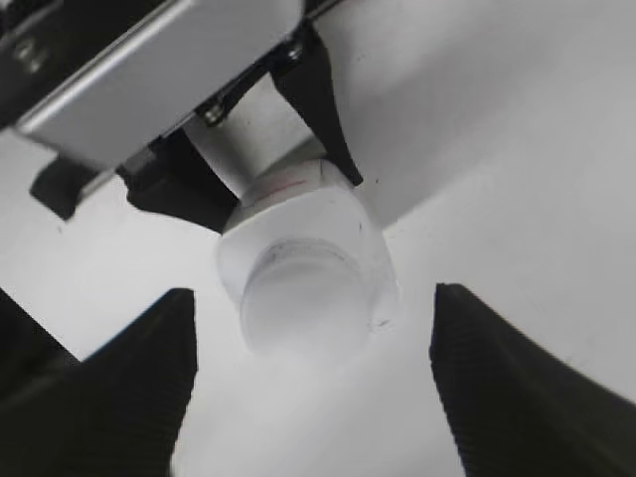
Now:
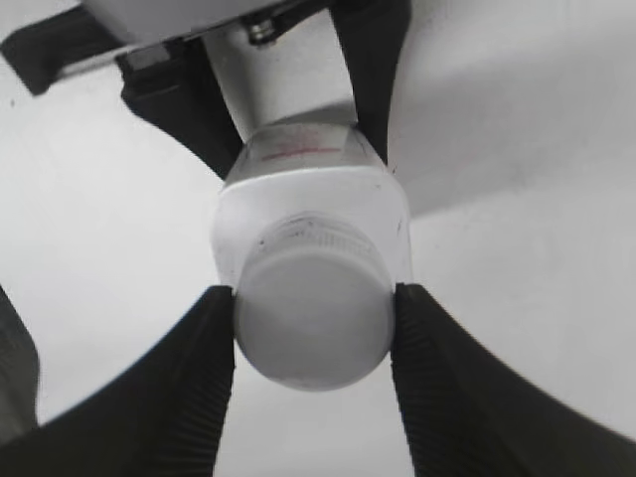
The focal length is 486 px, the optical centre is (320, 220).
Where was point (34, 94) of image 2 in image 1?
[65, 219]
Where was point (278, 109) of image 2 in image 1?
[262, 162]
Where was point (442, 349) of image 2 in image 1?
on the gripper
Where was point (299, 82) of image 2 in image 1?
[272, 135]
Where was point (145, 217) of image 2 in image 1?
[191, 280]
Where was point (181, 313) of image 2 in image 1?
[245, 351]
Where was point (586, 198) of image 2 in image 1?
[566, 146]
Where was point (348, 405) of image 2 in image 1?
[416, 395]
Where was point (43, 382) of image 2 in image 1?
hidden
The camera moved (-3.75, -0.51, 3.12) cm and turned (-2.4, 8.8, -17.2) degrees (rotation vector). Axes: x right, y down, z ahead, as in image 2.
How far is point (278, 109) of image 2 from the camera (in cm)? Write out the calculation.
Same point in image 1: (262, 162)
Lens distortion: small
Without the rotation = (262, 162) rotated by (2.4, -8.8, 17.2) degrees = (209, 113)
Shift in x = 209 - 278 = -69 px
Pixels from centre = 209 - 320 = -111 px
Depth = (focal length * move right - pixels from centre * move ahead) / shift = (486 * (-3.75) - (-111) * 3.12) / (-69) = (-1822.5 - (-346.32)) / (-69) = -1476.18 / (-69) = 21.4 cm
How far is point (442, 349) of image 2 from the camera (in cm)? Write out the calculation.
Same point in image 1: it moves with the camera, so can't triangulate
Estimated depth ~ 8.7 cm
